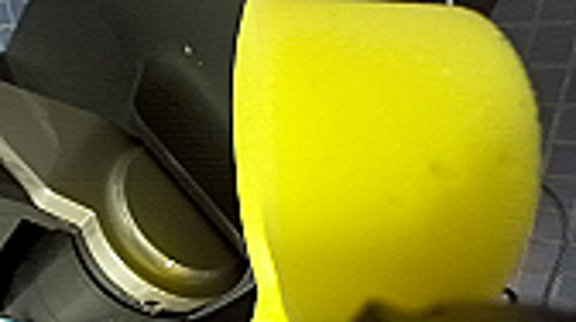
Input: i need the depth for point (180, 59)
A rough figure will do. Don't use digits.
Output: two hundred thirty millimetres
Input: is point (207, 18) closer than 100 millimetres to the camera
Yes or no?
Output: no
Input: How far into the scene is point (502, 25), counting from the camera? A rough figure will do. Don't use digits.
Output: four hundred millimetres
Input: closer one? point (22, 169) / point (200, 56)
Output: point (22, 169)
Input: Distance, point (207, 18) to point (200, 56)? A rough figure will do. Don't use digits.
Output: twenty-seven millimetres
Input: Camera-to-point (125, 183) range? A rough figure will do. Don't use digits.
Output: one hundred seventy-nine millimetres
